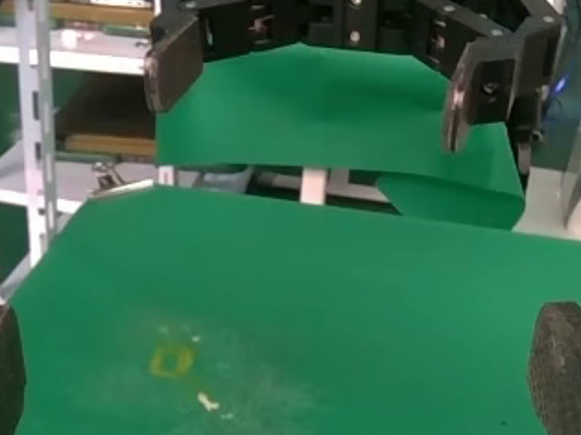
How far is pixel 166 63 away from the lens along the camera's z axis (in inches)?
11.55

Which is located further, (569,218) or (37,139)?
(569,218)

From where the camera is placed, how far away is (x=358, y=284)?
777mm

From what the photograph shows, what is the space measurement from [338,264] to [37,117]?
0.322 meters

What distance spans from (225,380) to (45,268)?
21.8 centimetres

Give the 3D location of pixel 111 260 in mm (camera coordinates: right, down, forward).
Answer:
(-173, 42, 762)

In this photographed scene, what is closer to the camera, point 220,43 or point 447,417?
point 220,43

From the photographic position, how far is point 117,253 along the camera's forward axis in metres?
0.771

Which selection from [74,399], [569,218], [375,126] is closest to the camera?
[74,399]

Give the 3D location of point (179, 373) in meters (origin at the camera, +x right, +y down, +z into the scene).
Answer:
(-0.090, 0.126, 0.636)

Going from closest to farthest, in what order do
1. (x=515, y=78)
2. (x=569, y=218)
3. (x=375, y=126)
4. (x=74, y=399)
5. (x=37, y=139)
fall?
(x=515, y=78)
(x=74, y=399)
(x=37, y=139)
(x=375, y=126)
(x=569, y=218)

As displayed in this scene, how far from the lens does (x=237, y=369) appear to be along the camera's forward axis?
64.9cm

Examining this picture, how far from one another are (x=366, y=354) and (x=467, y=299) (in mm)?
144

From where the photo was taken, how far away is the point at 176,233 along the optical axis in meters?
0.816

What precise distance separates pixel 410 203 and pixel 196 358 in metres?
1.042

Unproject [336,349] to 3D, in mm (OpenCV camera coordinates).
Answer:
(38, 113, 687)

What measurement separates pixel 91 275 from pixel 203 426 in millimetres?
216

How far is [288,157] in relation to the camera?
1.622 meters

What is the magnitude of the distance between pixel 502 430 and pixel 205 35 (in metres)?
0.432

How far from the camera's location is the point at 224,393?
2.044 ft

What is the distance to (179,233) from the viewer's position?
0.817m

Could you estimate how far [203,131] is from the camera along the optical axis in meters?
1.618

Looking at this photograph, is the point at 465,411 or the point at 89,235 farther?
the point at 89,235
